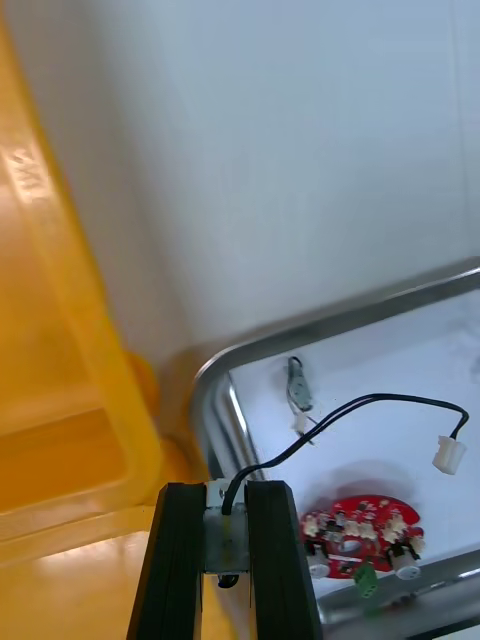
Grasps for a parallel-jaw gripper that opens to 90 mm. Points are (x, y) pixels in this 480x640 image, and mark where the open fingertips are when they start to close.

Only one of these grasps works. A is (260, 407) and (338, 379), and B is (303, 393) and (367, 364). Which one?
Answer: A

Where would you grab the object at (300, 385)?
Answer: [[269, 390], [323, 375]]

